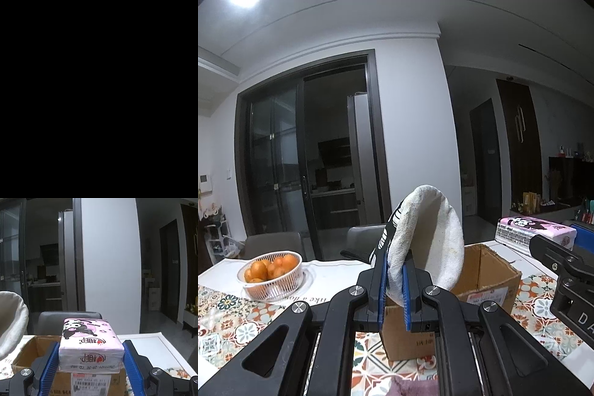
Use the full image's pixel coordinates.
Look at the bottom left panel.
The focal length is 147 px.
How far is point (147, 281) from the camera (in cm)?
345.4
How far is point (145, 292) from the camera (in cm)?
347.4
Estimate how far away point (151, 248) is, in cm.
329.4
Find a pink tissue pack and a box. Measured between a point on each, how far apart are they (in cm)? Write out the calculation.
Pink tissue pack: pixel (90, 343), depth ≈ 11.1 cm
Box: pixel (78, 388), depth ≈ 24.9 cm
Gap across the image ≈ 13.2 cm
Depth gap = 24.9 - 11.1 = 13.8 cm
Distance = √(gap across the image² + depth gap²) = √(13.2² + 13.8²) = 19.1 cm
